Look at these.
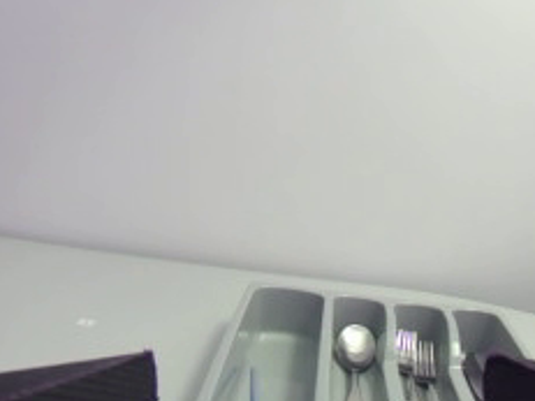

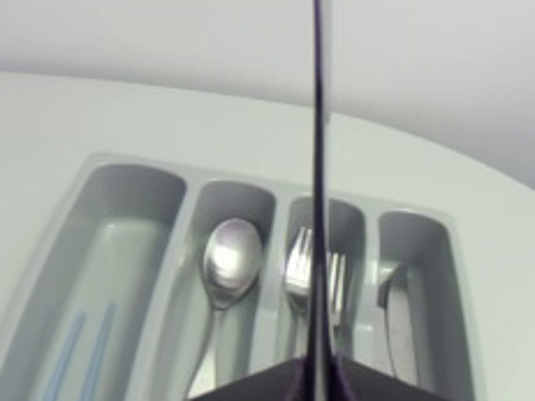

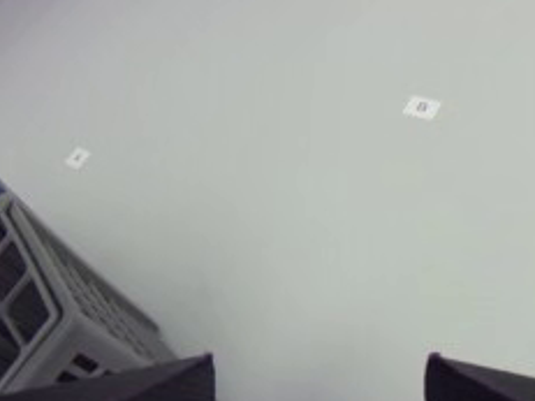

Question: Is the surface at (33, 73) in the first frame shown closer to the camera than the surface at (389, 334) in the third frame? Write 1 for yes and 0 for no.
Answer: 0

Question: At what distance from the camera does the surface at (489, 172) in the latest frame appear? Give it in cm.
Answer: 24.4 cm

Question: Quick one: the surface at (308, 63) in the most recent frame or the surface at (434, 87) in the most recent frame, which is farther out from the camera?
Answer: The surface at (308, 63) in the most recent frame

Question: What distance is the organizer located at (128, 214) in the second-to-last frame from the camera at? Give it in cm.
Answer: 40.9 cm

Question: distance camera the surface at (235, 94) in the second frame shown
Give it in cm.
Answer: 61.3 cm

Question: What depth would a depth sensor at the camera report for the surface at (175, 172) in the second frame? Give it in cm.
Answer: 38.1 cm

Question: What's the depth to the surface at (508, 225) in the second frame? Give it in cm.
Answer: 48.6 cm

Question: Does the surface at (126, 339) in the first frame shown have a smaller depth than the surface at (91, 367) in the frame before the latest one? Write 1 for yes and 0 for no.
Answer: 0

